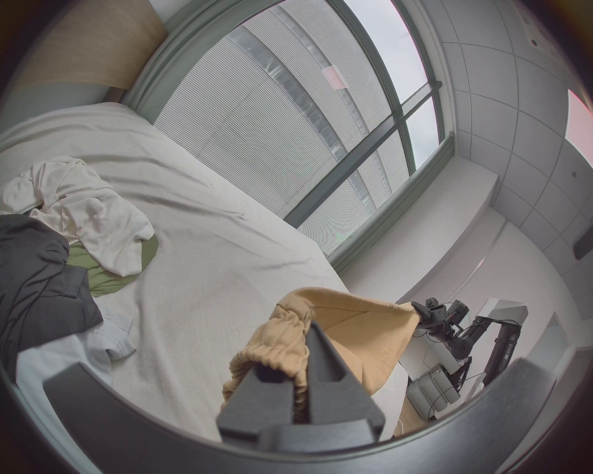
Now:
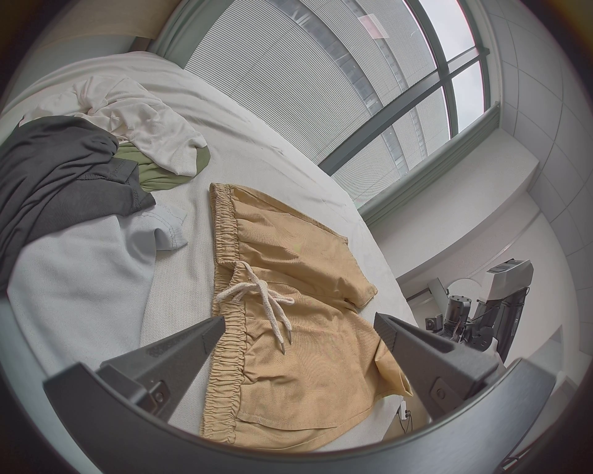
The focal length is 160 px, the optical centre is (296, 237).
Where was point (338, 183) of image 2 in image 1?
[307, 233]
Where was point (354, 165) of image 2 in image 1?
[319, 216]
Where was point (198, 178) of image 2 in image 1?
[145, 273]
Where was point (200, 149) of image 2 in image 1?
[146, 242]
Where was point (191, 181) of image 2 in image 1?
[137, 279]
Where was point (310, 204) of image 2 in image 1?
[268, 273]
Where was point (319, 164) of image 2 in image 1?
[286, 216]
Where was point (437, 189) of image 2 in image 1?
[402, 226]
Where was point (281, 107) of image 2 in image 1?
[246, 165]
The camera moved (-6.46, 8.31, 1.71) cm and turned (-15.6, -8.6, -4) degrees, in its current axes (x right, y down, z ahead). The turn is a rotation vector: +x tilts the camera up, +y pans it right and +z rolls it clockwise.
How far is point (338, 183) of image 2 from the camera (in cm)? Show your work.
Match in image 1: (307, 233)
Lens distortion: small
Corrected for the turn = (307, 233) rotated by (15.6, 8.6, 4) degrees = (335, 189)
Disparity in y = 189 - 183 = 6 px, too small to triangulate
Depth by eye ~ 153.3 cm
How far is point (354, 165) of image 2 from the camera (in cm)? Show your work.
Match in image 1: (319, 216)
Lens distortion: too large to triangulate
Depth by eye ~ 140.2 cm
